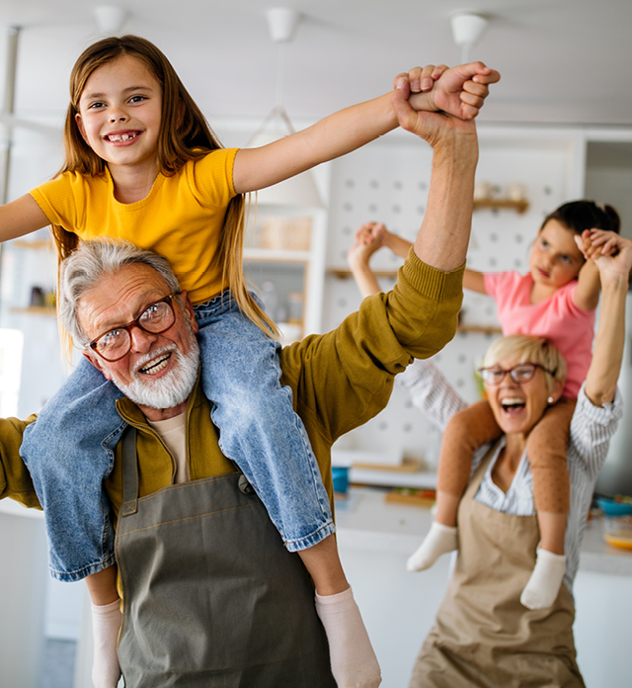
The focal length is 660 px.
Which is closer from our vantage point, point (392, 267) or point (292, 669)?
point (292, 669)

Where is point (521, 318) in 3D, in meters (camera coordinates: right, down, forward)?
(0.61, -0.08, 1.97)

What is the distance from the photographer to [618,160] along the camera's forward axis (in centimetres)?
401

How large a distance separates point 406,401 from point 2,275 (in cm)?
284

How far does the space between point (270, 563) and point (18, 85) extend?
3779 mm

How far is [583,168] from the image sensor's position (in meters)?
3.79

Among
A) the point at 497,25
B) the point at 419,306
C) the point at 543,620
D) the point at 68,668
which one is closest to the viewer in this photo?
the point at 419,306

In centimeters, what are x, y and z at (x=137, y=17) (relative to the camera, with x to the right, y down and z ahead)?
(-76, -139, 282)

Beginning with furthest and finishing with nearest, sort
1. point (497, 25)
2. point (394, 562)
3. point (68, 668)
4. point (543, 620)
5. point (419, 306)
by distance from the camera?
point (68, 668)
point (497, 25)
point (394, 562)
point (543, 620)
point (419, 306)

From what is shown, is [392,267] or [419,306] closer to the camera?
[419,306]

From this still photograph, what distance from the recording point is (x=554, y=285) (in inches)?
76.4

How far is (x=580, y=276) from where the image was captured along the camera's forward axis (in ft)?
5.76

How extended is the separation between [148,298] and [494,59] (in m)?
2.52

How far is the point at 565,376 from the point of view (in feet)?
6.19

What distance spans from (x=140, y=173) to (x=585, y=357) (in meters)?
1.40

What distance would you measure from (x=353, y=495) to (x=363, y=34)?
1.94 metres

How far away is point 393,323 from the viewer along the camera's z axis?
3.43 feet

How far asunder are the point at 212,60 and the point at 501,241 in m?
2.02

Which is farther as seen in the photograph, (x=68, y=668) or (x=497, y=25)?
(x=68, y=668)

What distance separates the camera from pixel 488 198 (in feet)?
13.1

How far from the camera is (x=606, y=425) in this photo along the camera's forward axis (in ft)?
5.33

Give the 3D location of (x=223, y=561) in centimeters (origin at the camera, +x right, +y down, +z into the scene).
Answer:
(-15, 35, 107)

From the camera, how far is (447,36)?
111 inches
